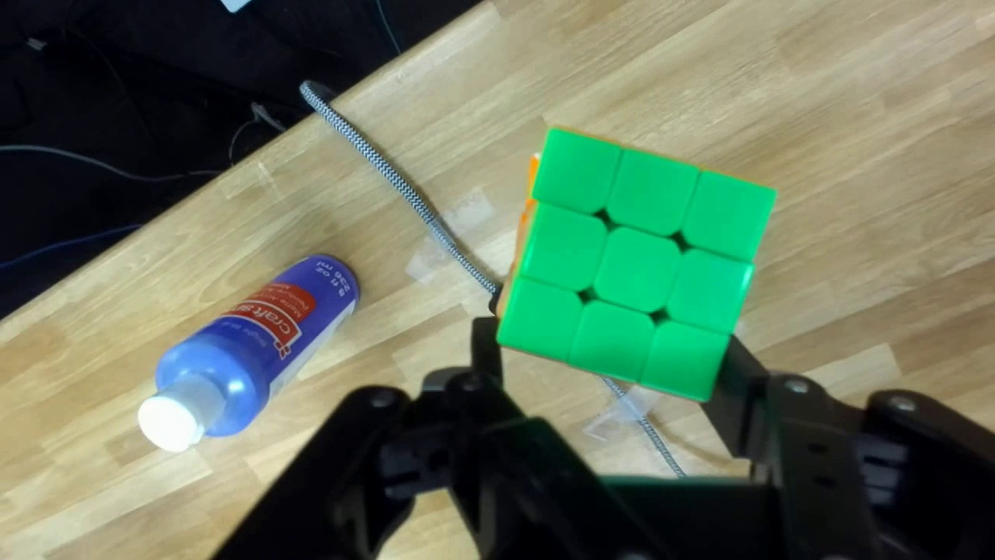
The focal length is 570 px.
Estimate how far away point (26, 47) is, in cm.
110.4
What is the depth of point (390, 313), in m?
0.390
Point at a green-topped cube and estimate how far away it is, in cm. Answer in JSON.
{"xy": [637, 267], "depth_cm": 14.2}
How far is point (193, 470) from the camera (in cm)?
46.5
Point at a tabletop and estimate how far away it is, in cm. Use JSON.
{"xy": [856, 195], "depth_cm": 32.5}
